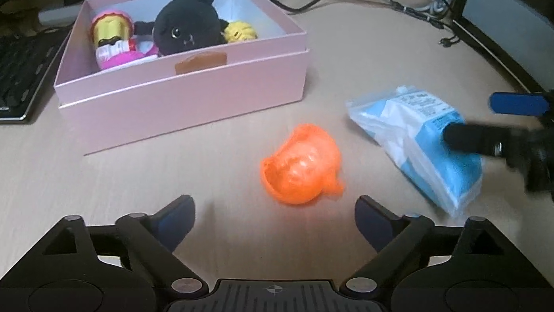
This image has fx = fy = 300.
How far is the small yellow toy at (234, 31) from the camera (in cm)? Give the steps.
Physical size ≈ 3.4 cm
Edges: (222, 32), (256, 31)
Size in pixels = √((256 − 222)² + (32 − 31)²) = 34 px
Distance from the camera = focal length × physical size / size in pixels = 300 × 3.4 / 34 = 30.0 cm
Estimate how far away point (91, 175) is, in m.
0.189
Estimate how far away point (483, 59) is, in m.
0.406
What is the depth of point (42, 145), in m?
0.202
